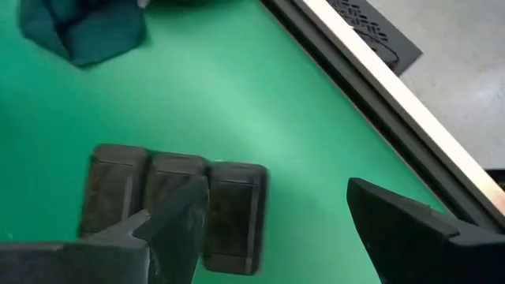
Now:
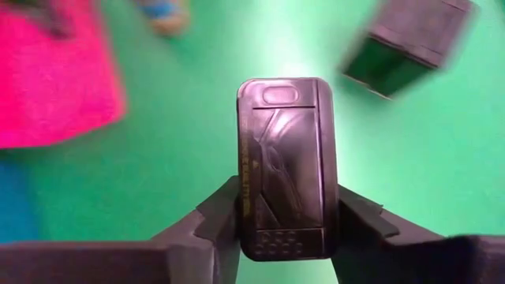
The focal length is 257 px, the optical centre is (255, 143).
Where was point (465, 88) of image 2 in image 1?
[292, 182]
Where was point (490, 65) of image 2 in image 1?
[308, 145]
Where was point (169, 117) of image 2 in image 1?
out of view
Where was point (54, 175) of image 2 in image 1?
out of view
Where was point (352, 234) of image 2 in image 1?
on the gripper
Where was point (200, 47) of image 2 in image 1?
out of view
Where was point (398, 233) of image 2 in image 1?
on the gripper
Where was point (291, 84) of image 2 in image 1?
moved
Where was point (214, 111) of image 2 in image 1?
out of view
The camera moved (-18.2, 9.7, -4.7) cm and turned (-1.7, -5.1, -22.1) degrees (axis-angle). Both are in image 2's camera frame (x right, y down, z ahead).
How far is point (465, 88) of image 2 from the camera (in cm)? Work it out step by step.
Same point in image 1: (292, 182)
Lens distortion: small
Without the rotation = (292, 182) rotated by (1.7, 5.1, 22.1) degrees = (299, 190)
Disparity in x = 299 − 465 = -166 px
Pixels from centre = 299 − 255 = 44 px
Depth = (focal length × move right − pixels from centre × move ahead) / disparity = (257 × (-18.2) − 44 × (-4.7)) / (-166) = (-4677.4 − (-206.8)) / (-166) = -4470.6 / (-166) = 26.9 cm
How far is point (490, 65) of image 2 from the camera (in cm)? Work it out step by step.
Same point in image 1: (308, 145)
Lens distortion: small
Without the rotation = (308, 145) rotated by (1.7, 5.1, 22.1) degrees = (328, 162)
Disparity in x = 328 − 490 = -162 px
Pixels from centre = 328 − 255 = 73 px
Depth = (focal length × move right − pixels from centre × move ahead) / disparity = (257 × (-18.2) − 73 × (-4.7)) / (-162) = (-4677.4 − (-343.1)) / (-162) = -4334.3 / (-162) = 26.8 cm
